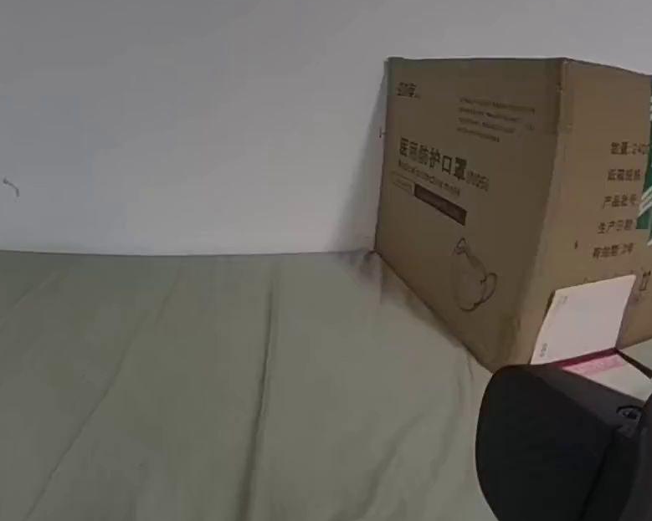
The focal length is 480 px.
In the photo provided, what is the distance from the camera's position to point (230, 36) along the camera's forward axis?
966 millimetres

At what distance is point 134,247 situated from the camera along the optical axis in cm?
108.9

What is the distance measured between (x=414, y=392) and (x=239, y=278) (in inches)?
18.86

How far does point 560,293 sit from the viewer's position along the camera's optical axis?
71.8cm

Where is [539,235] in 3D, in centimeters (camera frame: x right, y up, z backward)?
(31.8, 2.3, -67.7)

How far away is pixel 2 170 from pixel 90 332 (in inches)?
20.42

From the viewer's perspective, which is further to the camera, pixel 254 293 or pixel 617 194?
pixel 254 293

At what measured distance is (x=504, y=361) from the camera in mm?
759

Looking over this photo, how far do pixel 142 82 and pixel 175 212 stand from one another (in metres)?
0.320

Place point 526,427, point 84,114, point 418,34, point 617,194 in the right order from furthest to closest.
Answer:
point 418,34 > point 84,114 > point 617,194 > point 526,427

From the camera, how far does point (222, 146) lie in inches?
41.75

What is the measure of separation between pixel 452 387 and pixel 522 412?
26.97 inches

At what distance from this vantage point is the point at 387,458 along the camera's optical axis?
0.577m

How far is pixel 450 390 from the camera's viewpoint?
0.723m

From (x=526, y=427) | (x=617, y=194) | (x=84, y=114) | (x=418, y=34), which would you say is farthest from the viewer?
(x=418, y=34)

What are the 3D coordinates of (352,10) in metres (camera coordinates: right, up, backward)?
(0.085, 0.581, -1.025)

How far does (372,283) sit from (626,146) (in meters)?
0.597

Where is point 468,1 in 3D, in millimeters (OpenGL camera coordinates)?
(406, 642, -1097)

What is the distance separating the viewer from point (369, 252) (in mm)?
1257

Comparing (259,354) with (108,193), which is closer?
(259,354)

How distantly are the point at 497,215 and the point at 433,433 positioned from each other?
35.9cm

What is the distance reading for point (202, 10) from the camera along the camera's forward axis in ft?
3.032
